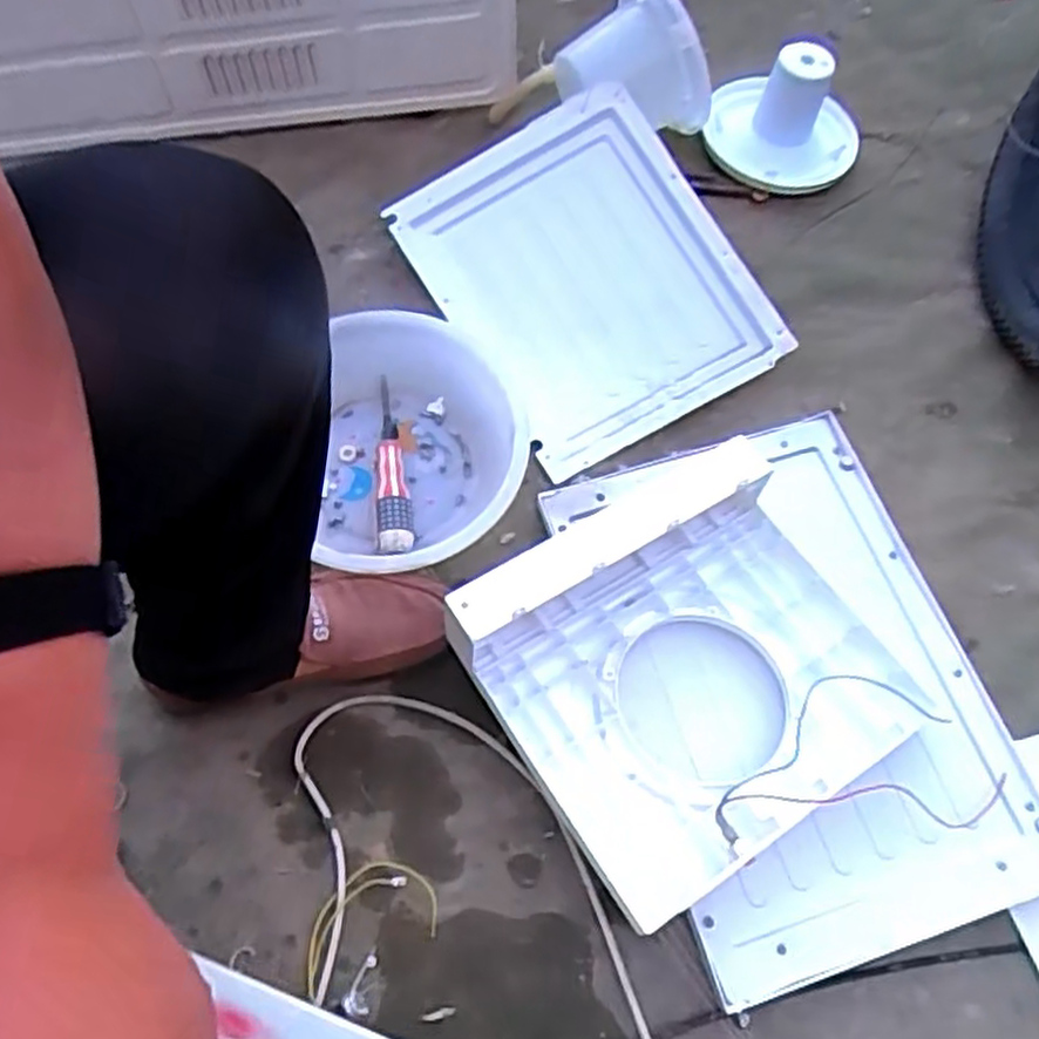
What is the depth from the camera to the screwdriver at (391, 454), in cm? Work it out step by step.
Opposite edges: (385, 379), (394, 555)
Actual span across the line of sight ≈ 16.8 cm
Span in pixels = √((394 - 385)² + (555 - 379)²) = 176 px
Focal length ≈ 840 px
Depth = focal length × actual span / span in pixels = 840 × 16.8 / 176 = 80.2 cm
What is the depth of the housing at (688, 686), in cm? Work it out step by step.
Opposite edges: (578, 521), (785, 834)
Actual span across the line of sight ≈ 29.9 cm
Span in pixels = √((785 - 578)² + (834 - 521)²) = 375 px
Depth = focal length × actual span / span in pixels = 840 × 29.9 / 375 = 67.0 cm
